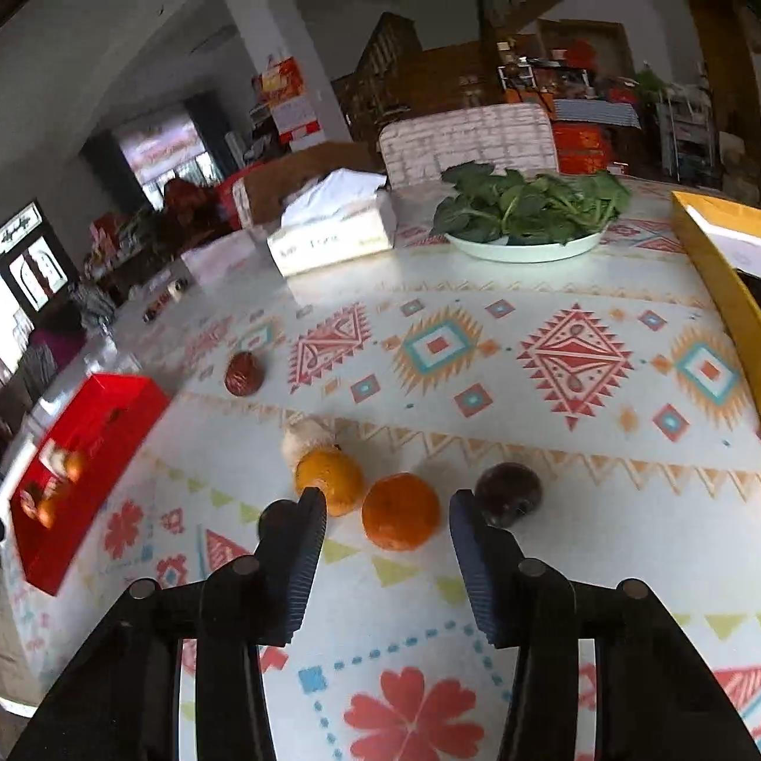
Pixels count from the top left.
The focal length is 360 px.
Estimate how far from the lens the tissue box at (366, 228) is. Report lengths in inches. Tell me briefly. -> The tissue box at (366, 228) sits about 13.7 inches away.
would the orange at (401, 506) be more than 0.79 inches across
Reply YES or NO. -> YES
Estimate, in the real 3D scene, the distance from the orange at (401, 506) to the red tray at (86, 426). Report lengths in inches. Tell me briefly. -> Close to 17.8 inches.
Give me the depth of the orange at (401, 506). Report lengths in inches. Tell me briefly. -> Close to 5.3 inches.
